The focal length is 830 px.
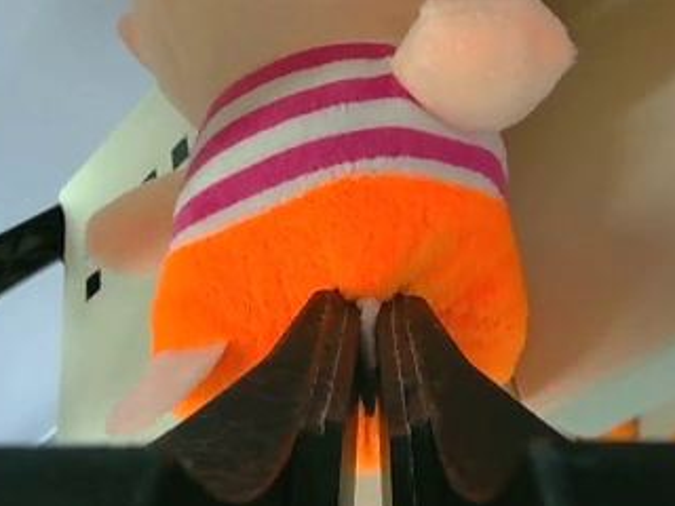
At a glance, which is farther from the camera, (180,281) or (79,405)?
(79,405)

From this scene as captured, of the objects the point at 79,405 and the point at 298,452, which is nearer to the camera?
the point at 298,452

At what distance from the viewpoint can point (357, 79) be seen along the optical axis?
0.486 feet

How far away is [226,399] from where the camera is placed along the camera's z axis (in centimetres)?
9.4

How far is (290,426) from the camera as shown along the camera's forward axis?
0.281 feet

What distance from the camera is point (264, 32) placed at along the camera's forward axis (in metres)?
0.160

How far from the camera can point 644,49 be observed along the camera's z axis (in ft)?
0.628

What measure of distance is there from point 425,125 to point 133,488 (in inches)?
4.60

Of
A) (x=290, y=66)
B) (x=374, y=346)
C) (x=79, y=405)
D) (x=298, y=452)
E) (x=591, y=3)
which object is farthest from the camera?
(x=79, y=405)

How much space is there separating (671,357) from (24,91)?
465mm

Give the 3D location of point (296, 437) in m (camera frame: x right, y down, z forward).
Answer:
(-0.004, 0.018, 0.083)

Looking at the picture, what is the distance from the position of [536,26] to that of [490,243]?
38mm

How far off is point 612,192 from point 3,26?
413mm

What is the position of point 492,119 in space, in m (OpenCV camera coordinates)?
(0.027, -0.024, 0.144)

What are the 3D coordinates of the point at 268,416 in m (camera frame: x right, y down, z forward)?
(-0.007, 0.017, 0.089)

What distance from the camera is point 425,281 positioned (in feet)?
0.463

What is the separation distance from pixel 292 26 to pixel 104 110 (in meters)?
0.424

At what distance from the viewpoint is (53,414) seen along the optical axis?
2.981ft

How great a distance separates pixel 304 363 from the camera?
106 millimetres

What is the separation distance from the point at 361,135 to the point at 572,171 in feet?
0.252

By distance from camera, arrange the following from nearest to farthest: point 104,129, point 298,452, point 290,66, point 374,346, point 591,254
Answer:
point 298,452, point 374,346, point 290,66, point 591,254, point 104,129

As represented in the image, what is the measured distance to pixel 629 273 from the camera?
0.585 feet

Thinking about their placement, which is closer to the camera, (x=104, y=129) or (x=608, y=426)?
(x=608, y=426)
